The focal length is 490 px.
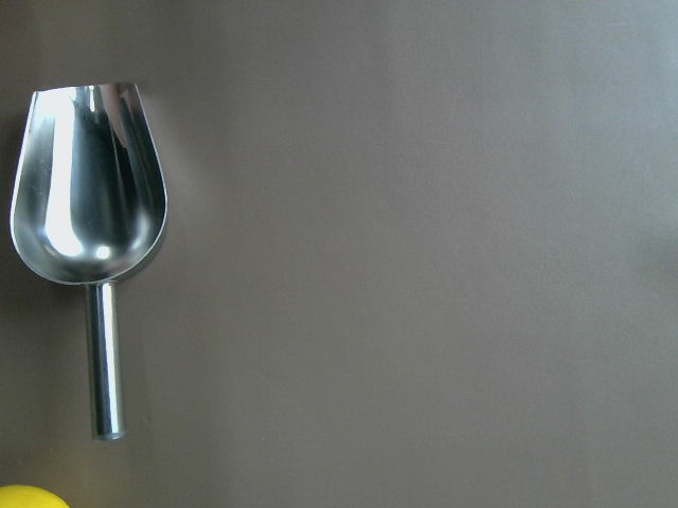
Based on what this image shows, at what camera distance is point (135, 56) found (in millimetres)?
357

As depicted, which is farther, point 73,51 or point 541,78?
point 541,78

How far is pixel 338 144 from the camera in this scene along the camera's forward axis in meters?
0.367

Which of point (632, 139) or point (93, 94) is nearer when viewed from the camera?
point (93, 94)

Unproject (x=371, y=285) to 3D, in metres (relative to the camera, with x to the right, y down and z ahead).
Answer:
(0.023, 0.025, 0.367)

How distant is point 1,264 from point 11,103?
0.379 feet

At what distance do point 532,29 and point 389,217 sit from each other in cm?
18.7

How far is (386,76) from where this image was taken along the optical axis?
37.1cm

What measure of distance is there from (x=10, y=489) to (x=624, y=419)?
0.442 m

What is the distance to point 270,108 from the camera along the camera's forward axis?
36.4cm

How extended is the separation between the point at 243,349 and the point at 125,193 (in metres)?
0.137

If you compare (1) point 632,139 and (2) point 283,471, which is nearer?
(2) point 283,471

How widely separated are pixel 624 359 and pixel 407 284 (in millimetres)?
181

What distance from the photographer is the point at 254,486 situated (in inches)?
14.01

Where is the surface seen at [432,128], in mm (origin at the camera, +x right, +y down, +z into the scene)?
(70, -95, 373)

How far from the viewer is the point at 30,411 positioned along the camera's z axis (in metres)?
0.344

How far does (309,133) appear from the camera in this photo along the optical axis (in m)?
0.366

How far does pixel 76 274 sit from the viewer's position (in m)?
0.312

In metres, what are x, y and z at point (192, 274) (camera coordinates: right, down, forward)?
(-0.108, 0.016, 0.356)

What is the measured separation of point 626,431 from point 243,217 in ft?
1.107

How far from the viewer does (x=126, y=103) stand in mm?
343
